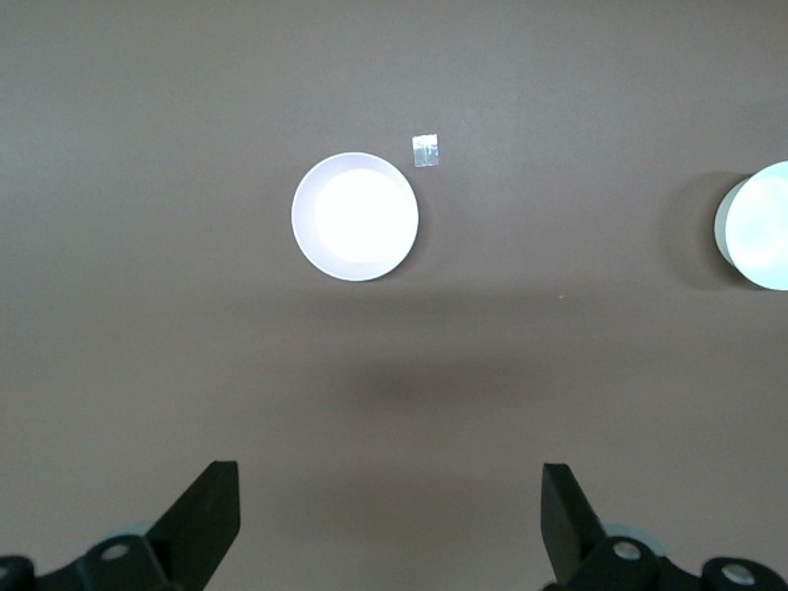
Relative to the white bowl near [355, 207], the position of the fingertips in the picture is lower.
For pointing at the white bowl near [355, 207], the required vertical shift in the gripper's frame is up.
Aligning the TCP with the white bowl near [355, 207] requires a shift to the left.
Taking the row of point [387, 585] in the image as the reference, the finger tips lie above it.
